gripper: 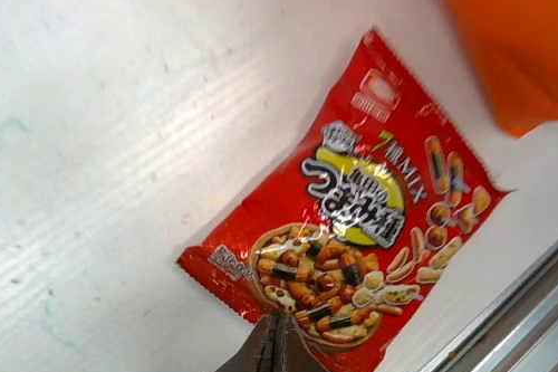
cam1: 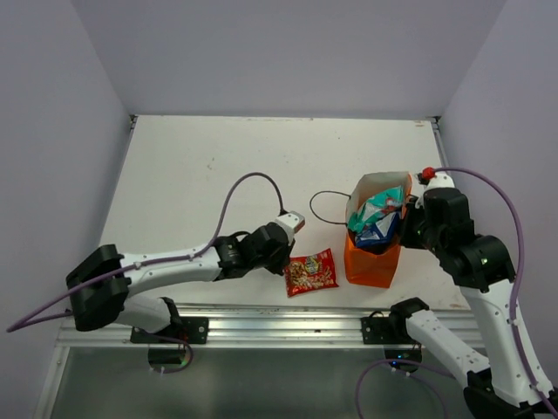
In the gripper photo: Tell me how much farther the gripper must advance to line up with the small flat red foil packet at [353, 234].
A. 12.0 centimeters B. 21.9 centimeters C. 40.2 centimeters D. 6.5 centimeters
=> D
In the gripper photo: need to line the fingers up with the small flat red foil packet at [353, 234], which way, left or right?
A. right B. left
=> A
